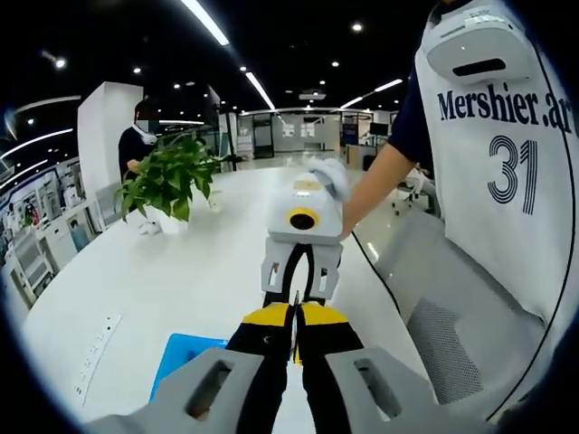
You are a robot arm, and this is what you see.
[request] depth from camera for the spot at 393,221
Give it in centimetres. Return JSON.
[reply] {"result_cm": 223.0}
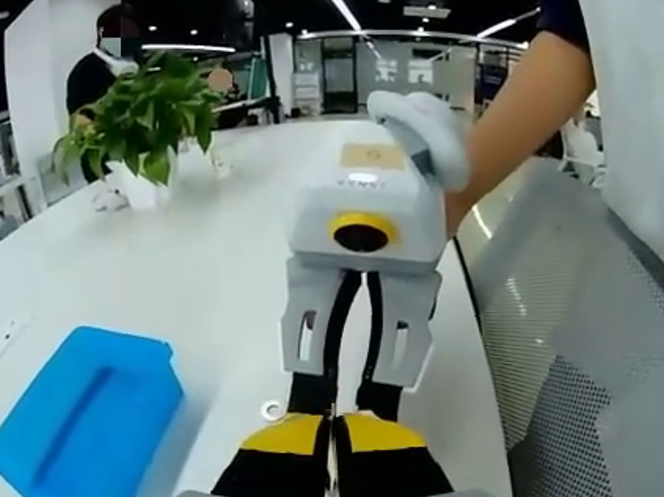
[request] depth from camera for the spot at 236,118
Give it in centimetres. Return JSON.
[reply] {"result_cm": 180.5}
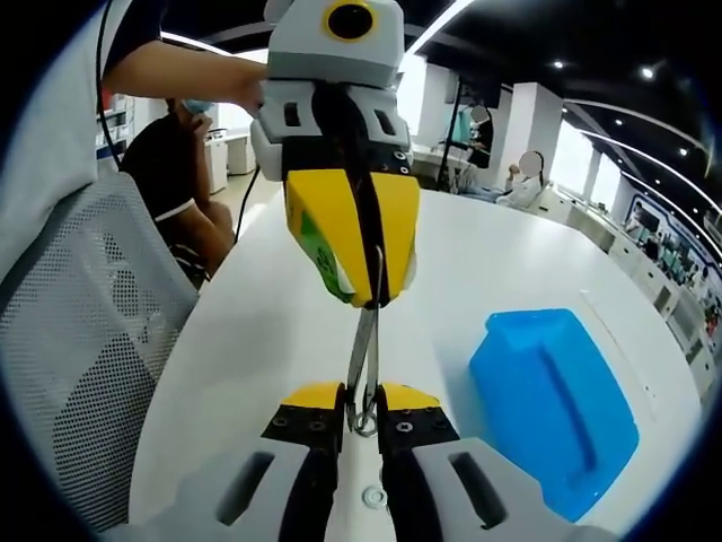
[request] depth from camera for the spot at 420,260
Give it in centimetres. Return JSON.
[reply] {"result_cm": 31.2}
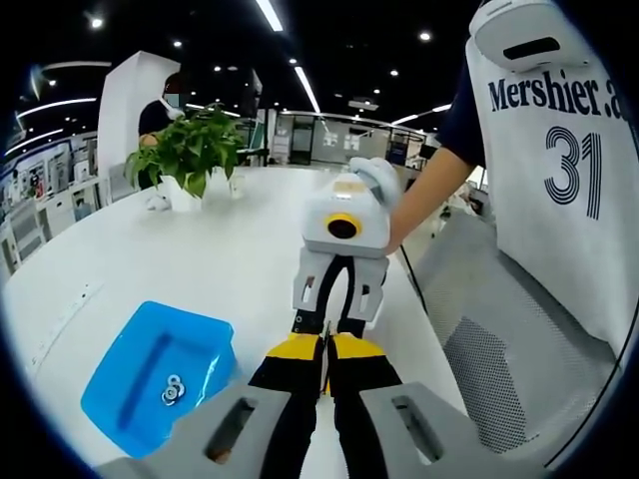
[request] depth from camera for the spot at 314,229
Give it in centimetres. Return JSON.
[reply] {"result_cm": 17.3}
